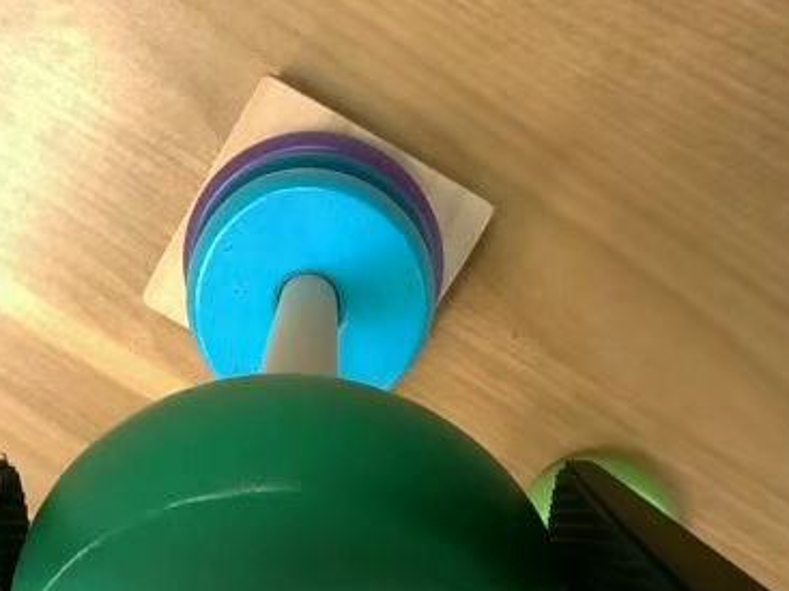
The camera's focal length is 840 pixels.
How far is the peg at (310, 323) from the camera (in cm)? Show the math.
Actual size ≈ 1.3 cm
Opposite edges: (273, 322), (338, 325)
Size in pixels = sqrt((338 - 273)^2 + (325 - 322)^2) = 65 px
Distance = focal length * actual size / size in pixels = 840 * 1.3 / 65 = 16.8 cm
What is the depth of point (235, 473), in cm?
7.4
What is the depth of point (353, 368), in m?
0.207
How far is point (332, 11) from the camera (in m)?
0.271
